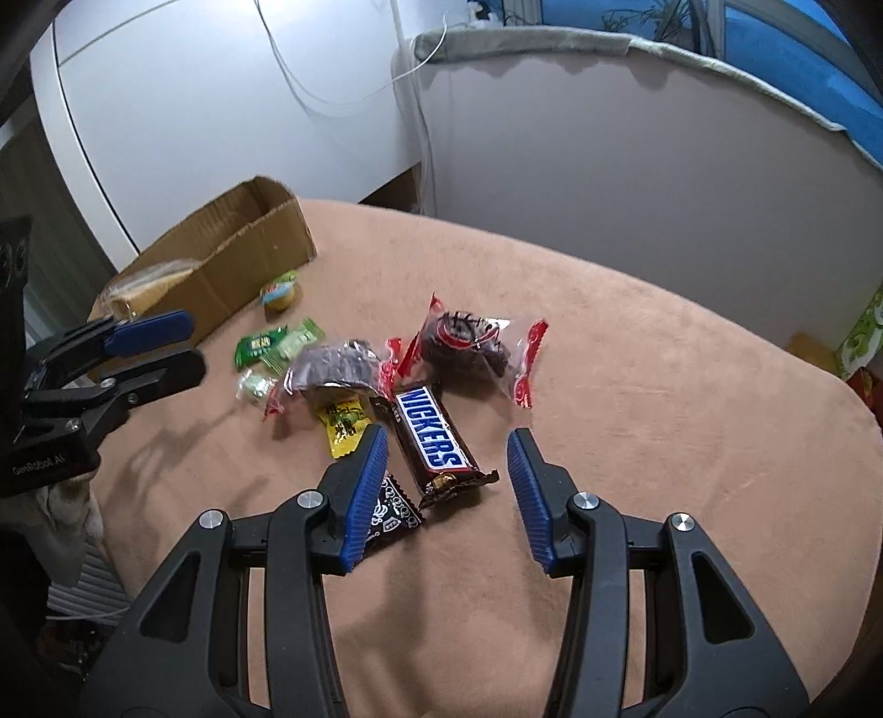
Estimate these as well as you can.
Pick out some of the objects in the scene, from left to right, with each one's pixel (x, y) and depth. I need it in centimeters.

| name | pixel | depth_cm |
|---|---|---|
| green candy packet | [250, 349] | 22.5 |
| cardboard box | [256, 231] | 23.6 |
| green candy packet | [277, 360] | 21.6 |
| yellow candy packet | [345, 422] | 17.4 |
| chocolate snack in clear wrapper | [345, 368] | 17.4 |
| chocolate snack in clear wrapper | [394, 515] | 14.5 |
| chocolate snack in clear wrapper | [442, 466] | 14.4 |
| chocolate snack in clear wrapper | [475, 347] | 16.9 |

